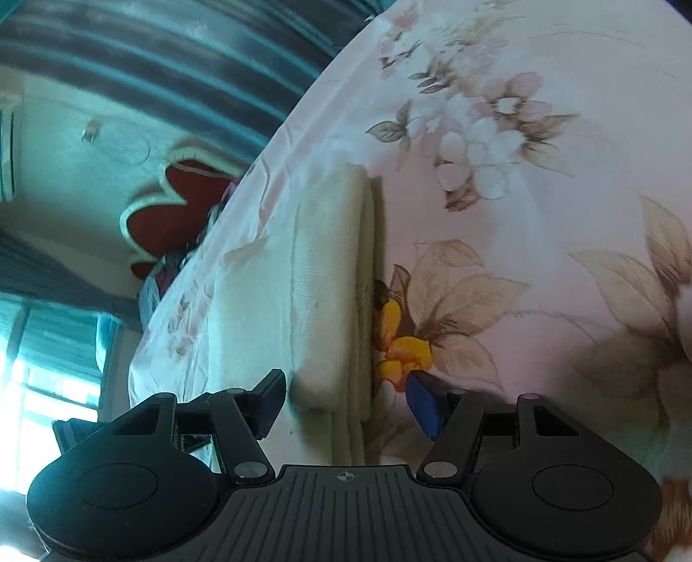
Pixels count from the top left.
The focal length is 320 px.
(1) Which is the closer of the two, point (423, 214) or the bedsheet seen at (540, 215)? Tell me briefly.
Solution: The bedsheet seen at (540, 215) is closer to the camera.
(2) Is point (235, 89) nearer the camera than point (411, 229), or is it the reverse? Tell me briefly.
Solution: Point (411, 229) is nearer the lens.
